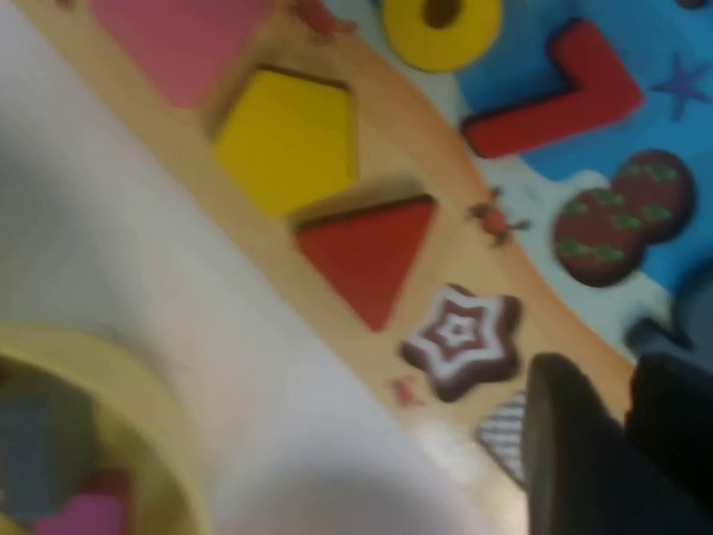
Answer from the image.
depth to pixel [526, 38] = 0.175 m.
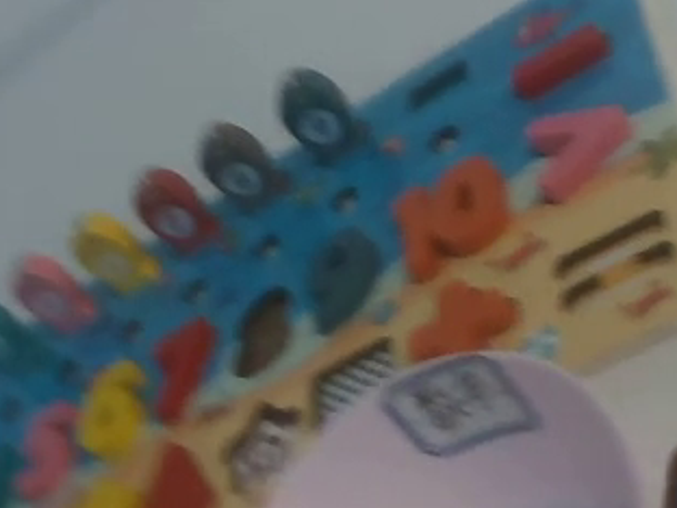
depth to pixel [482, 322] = 0.387 m.
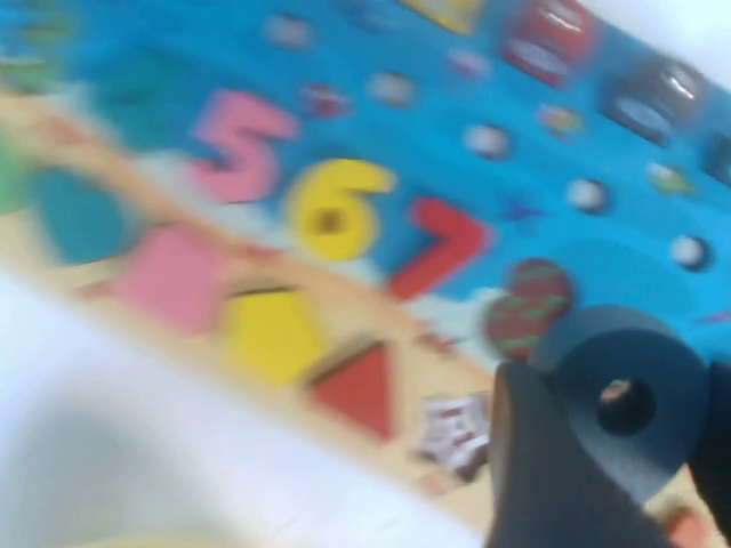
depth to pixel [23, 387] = 0.265 m.
